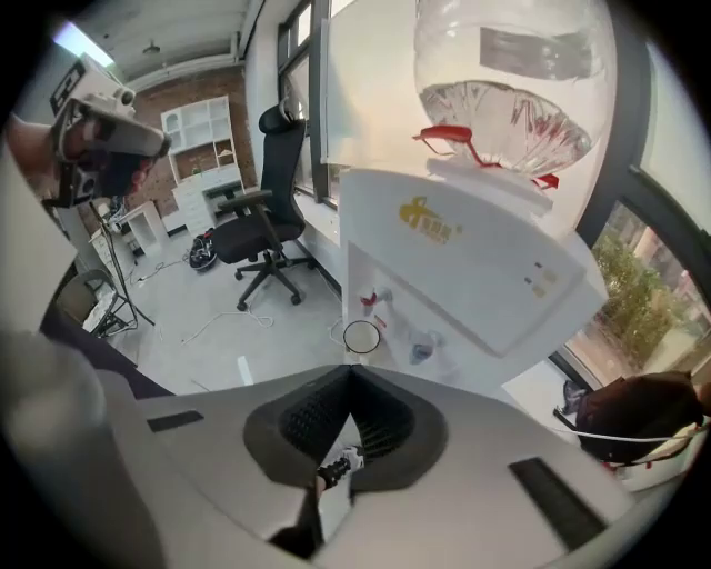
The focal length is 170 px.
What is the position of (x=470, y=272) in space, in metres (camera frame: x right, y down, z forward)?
(0.095, -0.006, 0.120)

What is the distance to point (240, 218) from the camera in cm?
102.2

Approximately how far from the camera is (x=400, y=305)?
0.866 feet

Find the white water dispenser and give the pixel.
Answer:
[467, 267]

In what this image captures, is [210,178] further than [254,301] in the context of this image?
Yes

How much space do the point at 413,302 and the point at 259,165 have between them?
3077mm

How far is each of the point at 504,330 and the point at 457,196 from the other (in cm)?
11.7

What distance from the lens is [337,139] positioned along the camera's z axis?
105.5 centimetres

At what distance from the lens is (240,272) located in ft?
4.167

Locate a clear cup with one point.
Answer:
[362, 337]

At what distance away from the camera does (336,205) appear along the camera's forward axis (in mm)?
1310

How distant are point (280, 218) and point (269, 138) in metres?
0.593

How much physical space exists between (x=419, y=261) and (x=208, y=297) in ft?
5.212

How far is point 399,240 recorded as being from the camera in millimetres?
170

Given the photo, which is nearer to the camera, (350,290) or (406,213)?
(406,213)

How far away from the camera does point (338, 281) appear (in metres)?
1.127

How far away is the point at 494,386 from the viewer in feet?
0.446

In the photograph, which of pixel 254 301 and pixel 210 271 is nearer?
pixel 254 301

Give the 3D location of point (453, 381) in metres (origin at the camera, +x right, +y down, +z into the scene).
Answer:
(0.141, 0.143, 0.195)
